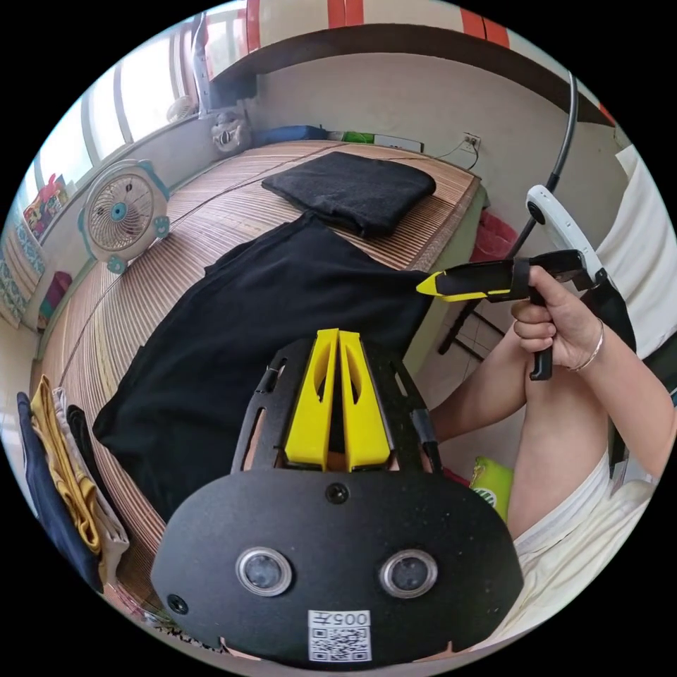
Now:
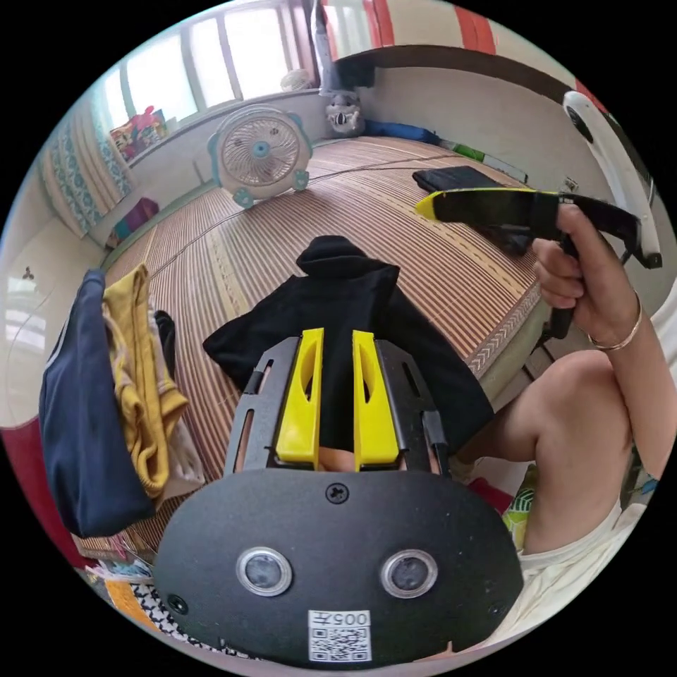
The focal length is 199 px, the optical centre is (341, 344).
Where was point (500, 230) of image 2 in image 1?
[348, 216]
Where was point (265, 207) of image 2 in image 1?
[137, 266]
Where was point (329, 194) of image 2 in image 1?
[186, 235]
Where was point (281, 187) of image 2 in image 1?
[145, 241]
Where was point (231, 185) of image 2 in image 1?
[103, 256]
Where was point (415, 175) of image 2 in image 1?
[264, 182]
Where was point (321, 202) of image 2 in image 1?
[177, 248]
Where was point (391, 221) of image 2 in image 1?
[231, 249]
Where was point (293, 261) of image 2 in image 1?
[143, 331]
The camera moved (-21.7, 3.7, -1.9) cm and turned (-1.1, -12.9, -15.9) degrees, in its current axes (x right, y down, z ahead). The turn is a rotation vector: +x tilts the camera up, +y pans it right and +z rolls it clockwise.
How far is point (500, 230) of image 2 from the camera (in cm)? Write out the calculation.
Match in image 1: (348, 216)
Lens distortion: too large to triangulate
Depth: about 33.0 cm
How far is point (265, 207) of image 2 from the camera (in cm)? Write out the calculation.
Match in image 1: (137, 266)
Lens distortion: too large to triangulate
Depth: about 54.5 cm
